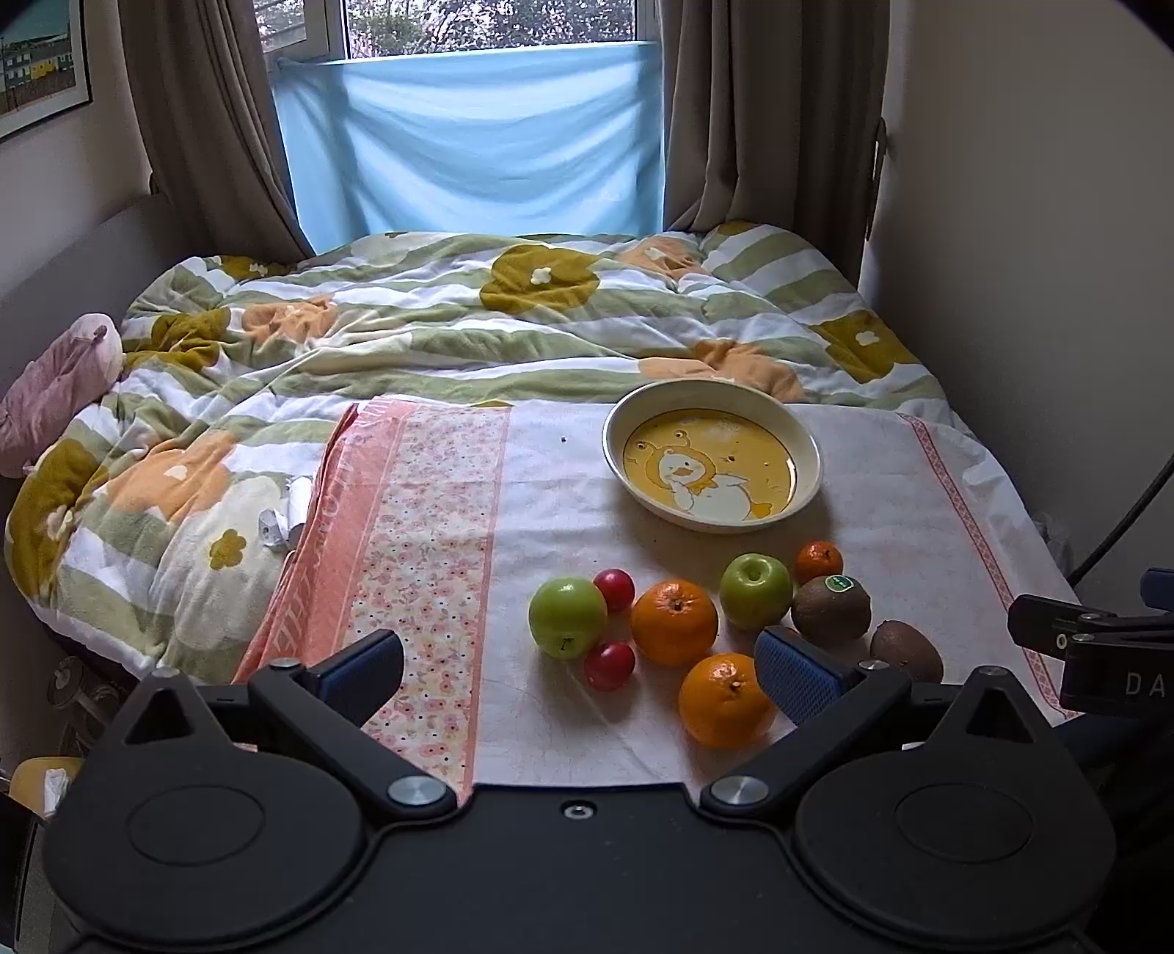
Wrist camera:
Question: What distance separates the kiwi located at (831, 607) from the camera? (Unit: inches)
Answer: 13.6

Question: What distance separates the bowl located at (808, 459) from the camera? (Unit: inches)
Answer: 18.5

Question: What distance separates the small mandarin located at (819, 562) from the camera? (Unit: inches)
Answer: 15.2

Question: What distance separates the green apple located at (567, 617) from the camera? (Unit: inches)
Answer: 13.6

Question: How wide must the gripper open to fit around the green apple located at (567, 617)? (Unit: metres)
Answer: 0.052

